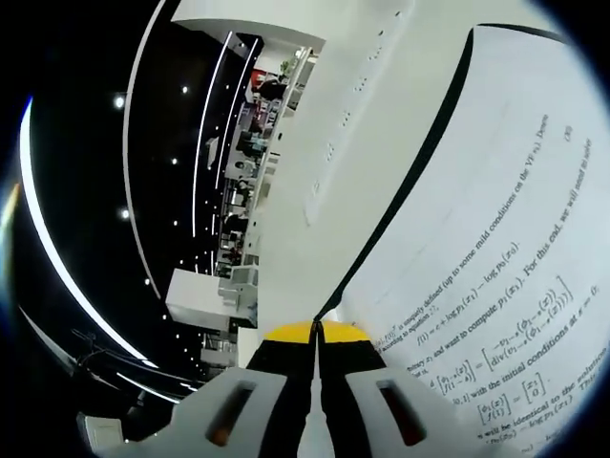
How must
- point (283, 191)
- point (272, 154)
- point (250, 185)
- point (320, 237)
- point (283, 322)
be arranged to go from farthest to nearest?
point (250, 185) > point (272, 154) > point (283, 191) > point (283, 322) > point (320, 237)

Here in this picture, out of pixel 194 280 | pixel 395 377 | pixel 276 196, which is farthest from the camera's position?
pixel 194 280

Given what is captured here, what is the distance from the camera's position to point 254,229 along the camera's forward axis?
2.522 m

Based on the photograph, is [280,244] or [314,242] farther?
[280,244]

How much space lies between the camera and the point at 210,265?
494.2 centimetres

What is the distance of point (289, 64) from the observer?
133.43 inches

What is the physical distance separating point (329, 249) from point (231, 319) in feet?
14.276

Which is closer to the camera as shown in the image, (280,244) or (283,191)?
(280,244)

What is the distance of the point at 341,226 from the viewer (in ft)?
0.524

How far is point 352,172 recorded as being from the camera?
157 millimetres

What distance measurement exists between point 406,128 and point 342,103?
0.145m

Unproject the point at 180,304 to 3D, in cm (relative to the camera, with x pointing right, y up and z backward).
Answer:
(-268.3, -159.1, -351.6)

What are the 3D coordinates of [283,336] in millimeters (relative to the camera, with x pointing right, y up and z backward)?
(-10, -51, -86)

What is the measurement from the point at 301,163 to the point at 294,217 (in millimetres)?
110

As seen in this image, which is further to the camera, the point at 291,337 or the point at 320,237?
the point at 320,237

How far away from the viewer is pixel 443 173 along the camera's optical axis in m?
0.063

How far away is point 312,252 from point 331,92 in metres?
0.248

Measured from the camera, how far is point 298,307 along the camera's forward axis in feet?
0.738

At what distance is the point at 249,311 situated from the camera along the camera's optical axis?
377.1cm

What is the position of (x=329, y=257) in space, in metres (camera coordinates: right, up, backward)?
(0.021, -0.024, -0.170)

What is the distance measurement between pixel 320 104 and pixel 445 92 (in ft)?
0.986

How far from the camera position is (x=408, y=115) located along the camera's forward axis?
9.6 cm
